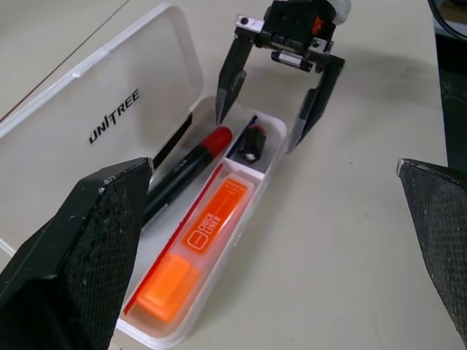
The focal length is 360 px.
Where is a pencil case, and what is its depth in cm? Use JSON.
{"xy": [89, 161], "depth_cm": 22.8}
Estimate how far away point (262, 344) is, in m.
0.22
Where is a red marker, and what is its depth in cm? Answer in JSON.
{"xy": [190, 163], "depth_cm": 27.9}
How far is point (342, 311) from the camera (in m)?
0.23
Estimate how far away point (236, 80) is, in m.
0.29
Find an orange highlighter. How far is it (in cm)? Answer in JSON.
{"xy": [192, 256], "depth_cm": 23.4}
